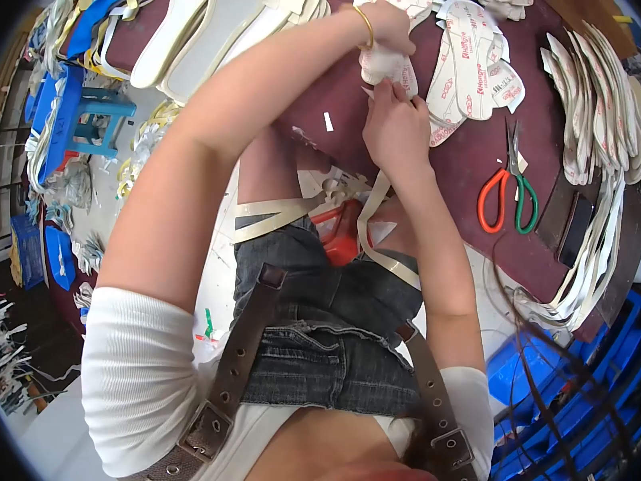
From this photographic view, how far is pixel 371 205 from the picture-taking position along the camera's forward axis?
42.0 cm

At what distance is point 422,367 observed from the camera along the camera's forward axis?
8.68 inches

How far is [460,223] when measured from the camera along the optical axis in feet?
1.103

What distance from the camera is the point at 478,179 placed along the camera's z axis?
315 mm

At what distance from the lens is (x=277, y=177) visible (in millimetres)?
439

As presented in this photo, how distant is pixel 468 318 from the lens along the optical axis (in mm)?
256

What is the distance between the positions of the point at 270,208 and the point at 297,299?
7.10 inches

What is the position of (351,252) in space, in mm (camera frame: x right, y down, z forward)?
(68, 27, 544)

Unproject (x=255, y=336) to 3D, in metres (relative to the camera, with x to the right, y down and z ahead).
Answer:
(-0.055, 0.081, 0.191)

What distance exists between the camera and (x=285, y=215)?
0.446 metres

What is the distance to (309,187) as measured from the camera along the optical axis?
0.999 m

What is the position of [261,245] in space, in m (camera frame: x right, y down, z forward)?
(-0.107, 0.009, 0.436)

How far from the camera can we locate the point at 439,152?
0.315 meters
